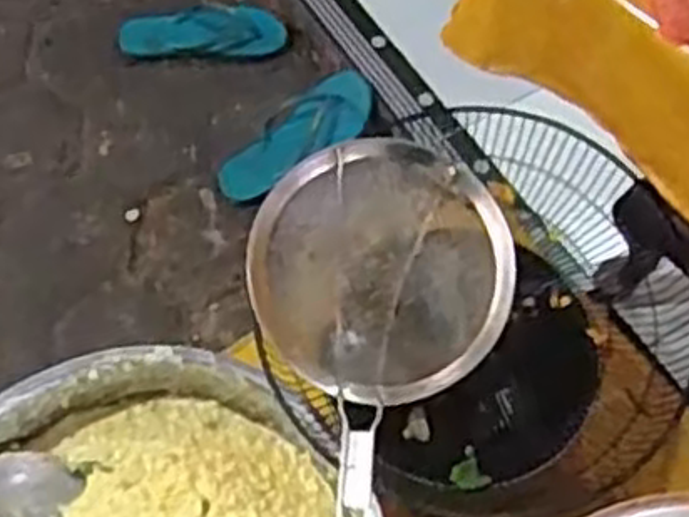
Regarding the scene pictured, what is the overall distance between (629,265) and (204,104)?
67.8 cm

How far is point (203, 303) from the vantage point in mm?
1471

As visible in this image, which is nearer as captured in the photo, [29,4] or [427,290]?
[427,290]

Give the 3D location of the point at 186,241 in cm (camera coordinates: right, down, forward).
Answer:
(-22.4, -2.5, 152.7)

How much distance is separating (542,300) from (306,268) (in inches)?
7.88

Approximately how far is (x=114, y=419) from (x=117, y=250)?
0.603 m

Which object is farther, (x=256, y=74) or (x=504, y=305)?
(x=256, y=74)

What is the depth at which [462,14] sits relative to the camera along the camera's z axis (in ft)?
2.998

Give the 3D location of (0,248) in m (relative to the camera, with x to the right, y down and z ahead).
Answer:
(-0.475, -0.015, 1.489)

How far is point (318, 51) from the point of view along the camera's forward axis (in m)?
1.645

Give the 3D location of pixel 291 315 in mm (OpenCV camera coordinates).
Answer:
(-43, 45, 887)

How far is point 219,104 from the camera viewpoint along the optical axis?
1.622 metres

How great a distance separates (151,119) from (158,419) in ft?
2.523

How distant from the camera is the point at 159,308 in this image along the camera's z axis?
4.807 feet

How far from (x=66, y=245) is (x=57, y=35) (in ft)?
1.264

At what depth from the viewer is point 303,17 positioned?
1641mm

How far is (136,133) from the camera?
5.260ft

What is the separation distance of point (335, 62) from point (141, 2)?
37.2 centimetres

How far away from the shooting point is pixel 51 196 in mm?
1538

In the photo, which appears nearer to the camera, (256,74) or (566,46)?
(566,46)

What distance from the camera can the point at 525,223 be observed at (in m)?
1.401
